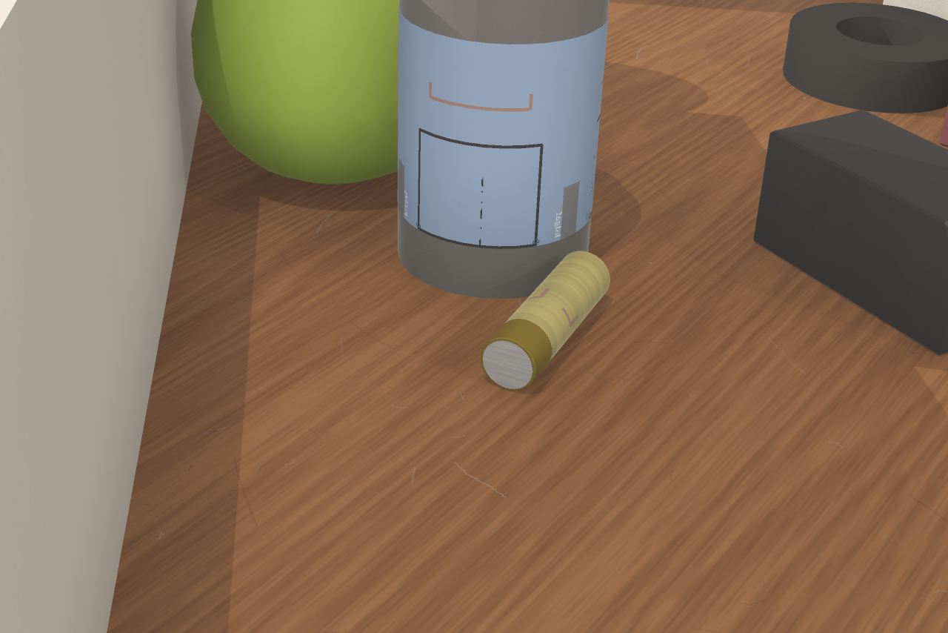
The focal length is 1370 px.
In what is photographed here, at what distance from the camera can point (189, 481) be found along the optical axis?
0.963 ft

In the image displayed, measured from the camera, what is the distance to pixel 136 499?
0.944 ft

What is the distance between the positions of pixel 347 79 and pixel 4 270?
20.5 centimetres

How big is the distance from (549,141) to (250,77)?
9.0 cm

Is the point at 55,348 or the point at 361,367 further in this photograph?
the point at 361,367

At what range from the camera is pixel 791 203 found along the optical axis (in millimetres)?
380

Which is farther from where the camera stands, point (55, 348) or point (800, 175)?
point (800, 175)

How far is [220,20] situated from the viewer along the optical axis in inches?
15.07

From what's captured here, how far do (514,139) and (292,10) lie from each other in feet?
0.254

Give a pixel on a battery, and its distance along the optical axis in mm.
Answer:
(545, 321), 330 mm

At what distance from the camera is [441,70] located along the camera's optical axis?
1.106 feet

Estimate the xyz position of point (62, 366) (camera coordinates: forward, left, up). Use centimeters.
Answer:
(21.8, 6.5, -0.8)

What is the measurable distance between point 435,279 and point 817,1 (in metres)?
0.306

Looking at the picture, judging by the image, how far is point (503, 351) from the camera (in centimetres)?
32.2

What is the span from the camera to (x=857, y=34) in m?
0.523

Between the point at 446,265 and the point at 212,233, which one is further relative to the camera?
the point at 212,233

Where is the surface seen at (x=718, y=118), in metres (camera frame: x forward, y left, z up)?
(0.477, -0.085, 0.069)

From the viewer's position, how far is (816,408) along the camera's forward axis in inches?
12.80
